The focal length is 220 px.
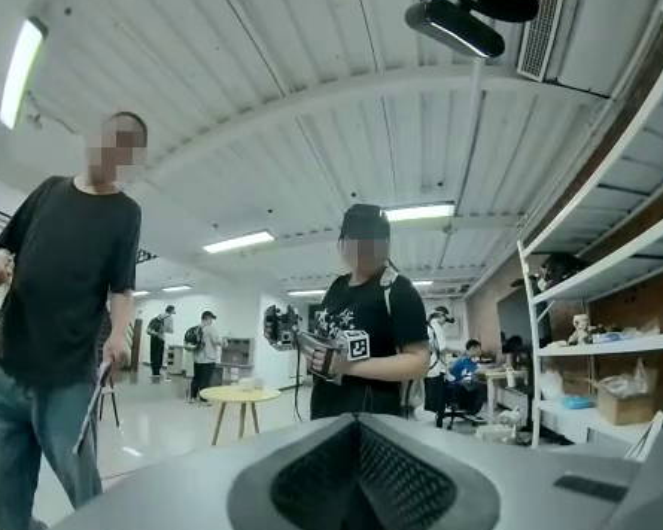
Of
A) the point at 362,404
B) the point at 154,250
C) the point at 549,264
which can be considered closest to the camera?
the point at 362,404

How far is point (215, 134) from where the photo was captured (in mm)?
1806

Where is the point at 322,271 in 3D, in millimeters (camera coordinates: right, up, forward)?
(-208, -150, 5193)

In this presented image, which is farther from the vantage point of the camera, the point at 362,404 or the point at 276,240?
the point at 276,240

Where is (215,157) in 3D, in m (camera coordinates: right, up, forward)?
(-1.212, 1.158, 2.196)

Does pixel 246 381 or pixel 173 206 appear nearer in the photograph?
pixel 246 381

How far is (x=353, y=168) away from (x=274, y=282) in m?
3.675

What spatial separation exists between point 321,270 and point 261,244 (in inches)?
67.19

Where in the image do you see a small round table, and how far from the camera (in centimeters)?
(239,396), 134.1 centimeters

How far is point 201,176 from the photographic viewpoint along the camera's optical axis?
2437mm

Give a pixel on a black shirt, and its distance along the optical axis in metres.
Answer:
(365, 325), 0.671 metres

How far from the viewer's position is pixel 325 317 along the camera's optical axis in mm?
779

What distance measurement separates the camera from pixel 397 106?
1656 millimetres

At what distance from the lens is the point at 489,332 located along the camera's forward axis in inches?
154.33

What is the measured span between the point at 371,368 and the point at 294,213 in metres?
2.849

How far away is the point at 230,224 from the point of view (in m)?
3.410

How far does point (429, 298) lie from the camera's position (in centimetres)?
513.2

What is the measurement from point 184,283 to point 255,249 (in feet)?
8.911

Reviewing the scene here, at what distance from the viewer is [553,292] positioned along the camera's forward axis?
1.153 metres
